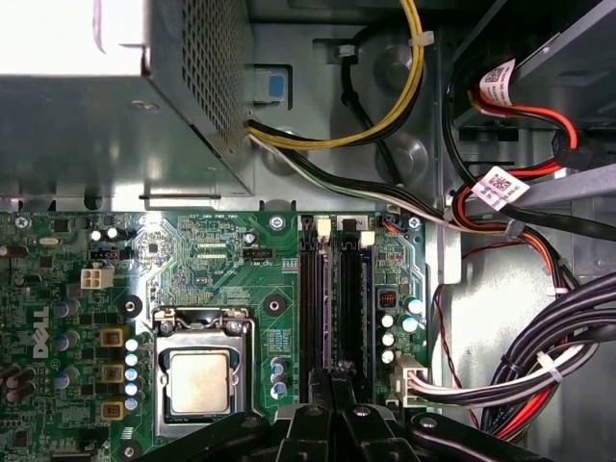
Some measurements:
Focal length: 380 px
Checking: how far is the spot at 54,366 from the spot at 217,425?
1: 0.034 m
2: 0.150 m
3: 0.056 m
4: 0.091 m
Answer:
2
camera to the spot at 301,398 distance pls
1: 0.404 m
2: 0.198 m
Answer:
2
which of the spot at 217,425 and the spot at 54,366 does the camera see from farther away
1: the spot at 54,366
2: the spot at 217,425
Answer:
1
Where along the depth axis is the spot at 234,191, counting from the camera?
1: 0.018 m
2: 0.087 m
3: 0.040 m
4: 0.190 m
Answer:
4
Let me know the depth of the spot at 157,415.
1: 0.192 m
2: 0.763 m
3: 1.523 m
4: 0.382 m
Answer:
1
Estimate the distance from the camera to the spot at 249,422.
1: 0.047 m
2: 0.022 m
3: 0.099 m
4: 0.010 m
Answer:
3
